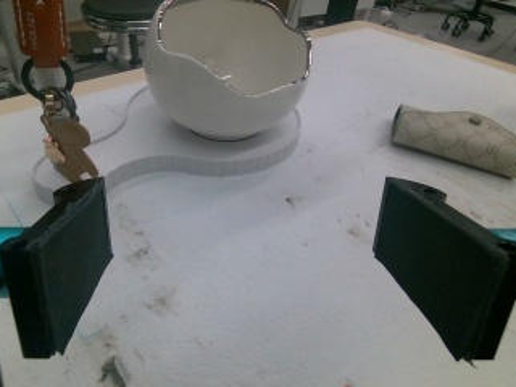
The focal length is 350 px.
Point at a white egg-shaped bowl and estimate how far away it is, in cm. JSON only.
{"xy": [226, 63], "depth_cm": 33.7}
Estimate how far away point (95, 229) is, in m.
0.094
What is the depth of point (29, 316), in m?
0.070
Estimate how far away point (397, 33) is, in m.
0.648
